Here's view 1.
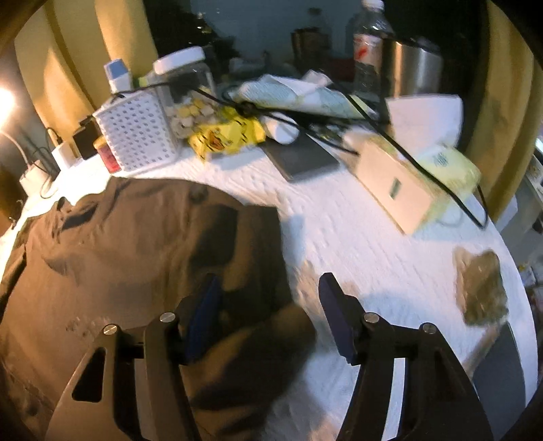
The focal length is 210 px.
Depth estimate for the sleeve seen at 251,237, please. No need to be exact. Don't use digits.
Fifteen centimetres.
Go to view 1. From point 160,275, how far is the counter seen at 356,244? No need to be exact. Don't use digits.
Fifteen centimetres.
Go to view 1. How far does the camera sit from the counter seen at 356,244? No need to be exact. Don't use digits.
Fifteen centimetres.
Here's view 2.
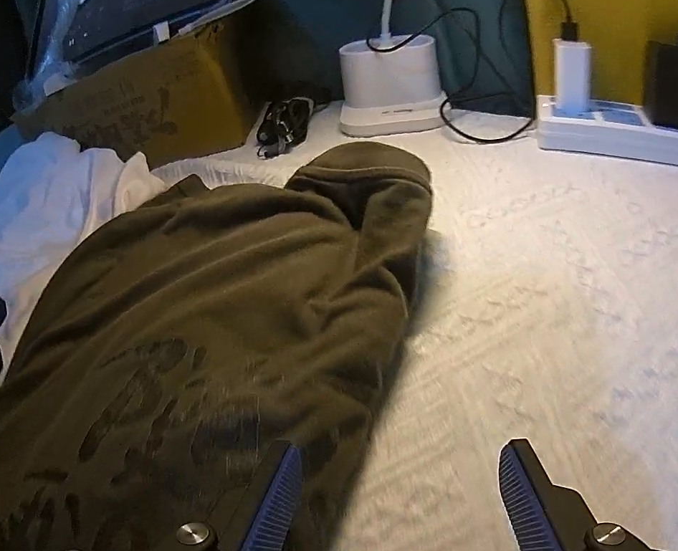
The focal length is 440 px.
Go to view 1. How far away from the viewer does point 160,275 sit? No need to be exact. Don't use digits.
Fourteen centimetres.
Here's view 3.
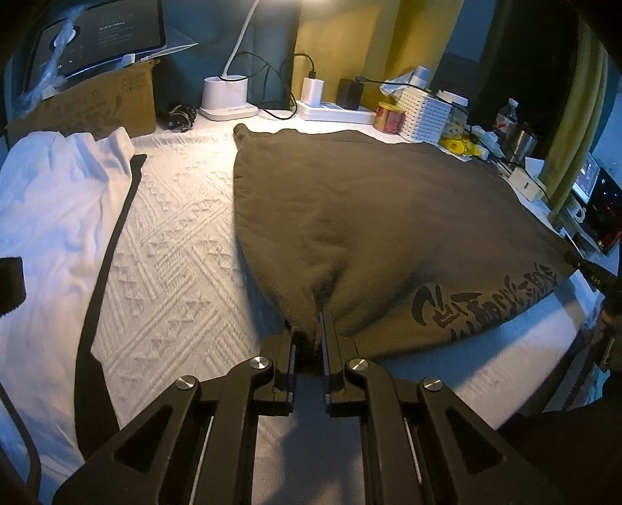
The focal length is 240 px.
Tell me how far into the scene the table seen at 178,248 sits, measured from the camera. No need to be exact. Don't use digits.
Seventeen centimetres.
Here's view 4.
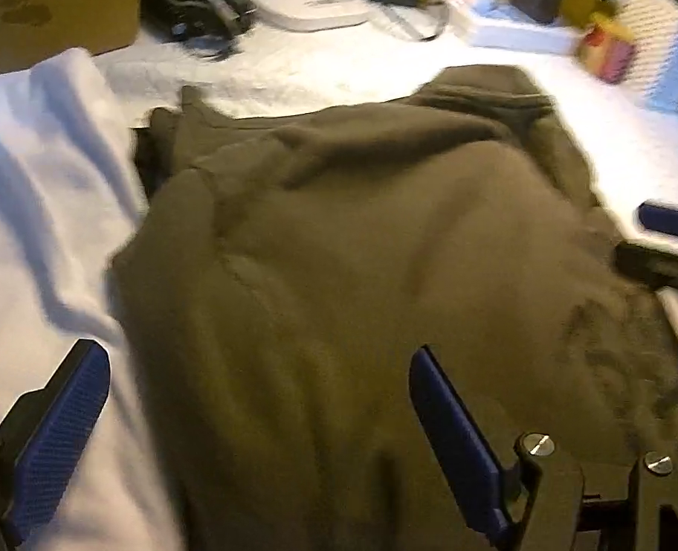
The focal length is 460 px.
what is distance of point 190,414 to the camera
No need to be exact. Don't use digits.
Eleven centimetres.
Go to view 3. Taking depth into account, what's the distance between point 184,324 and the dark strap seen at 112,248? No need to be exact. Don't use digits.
Ten centimetres.
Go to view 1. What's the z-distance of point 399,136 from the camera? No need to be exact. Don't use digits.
Fourteen centimetres.
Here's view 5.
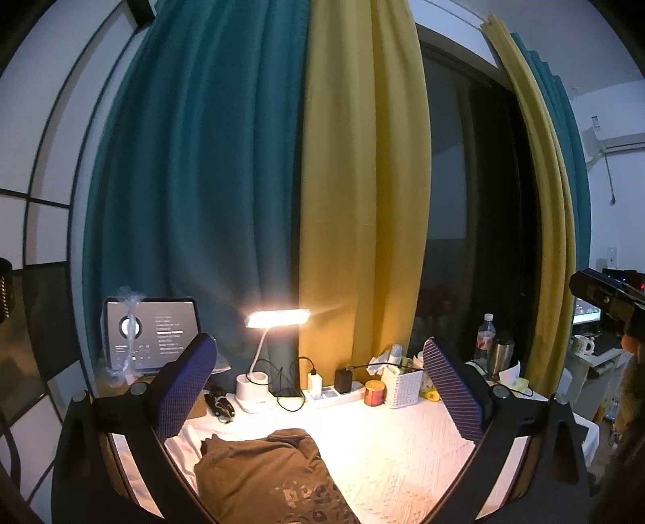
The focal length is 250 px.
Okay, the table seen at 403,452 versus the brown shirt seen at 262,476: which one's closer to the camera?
The brown shirt.
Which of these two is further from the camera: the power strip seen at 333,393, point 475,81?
Point 475,81.
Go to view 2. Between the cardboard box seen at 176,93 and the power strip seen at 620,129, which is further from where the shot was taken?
The cardboard box.
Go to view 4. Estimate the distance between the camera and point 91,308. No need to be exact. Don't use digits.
Thirteen centimetres.
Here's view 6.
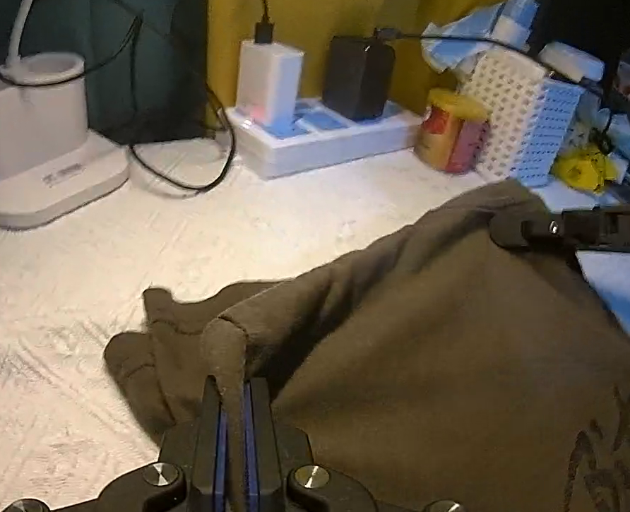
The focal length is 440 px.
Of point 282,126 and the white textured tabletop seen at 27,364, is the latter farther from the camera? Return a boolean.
False
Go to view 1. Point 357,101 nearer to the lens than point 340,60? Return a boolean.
True
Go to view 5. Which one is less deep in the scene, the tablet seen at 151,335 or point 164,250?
The tablet seen at 151,335.
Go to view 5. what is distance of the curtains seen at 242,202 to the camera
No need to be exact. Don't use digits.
Fifty-two centimetres.
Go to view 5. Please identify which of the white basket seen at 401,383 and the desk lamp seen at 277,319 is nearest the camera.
The desk lamp.
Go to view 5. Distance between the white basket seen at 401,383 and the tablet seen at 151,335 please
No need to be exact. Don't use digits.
Sixty-four centimetres.
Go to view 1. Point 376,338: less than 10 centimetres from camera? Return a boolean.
True
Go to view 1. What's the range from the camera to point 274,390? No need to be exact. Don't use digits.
Nine centimetres.
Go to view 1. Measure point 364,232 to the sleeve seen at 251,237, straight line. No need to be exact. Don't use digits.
Nine centimetres.
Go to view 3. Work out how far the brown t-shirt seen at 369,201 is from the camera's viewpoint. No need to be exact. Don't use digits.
Twenty-three centimetres.
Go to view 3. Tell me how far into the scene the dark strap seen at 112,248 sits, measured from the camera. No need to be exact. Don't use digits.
Fifteen centimetres.
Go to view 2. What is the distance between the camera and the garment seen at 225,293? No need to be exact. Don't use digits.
Twenty-one centimetres.
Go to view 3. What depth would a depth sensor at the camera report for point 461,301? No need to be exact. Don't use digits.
Sixteen centimetres.
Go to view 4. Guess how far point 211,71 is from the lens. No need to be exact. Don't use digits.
Twenty-four centimetres.
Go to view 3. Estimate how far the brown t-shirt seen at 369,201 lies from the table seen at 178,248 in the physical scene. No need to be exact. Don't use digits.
Eighteen centimetres.
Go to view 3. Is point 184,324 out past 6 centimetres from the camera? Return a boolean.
True
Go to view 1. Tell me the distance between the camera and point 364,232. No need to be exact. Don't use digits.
Sixteen centimetres.
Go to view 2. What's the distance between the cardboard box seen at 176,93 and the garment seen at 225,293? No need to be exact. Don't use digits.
Twenty-eight centimetres.
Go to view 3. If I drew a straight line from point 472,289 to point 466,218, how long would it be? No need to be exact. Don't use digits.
Twelve centimetres.
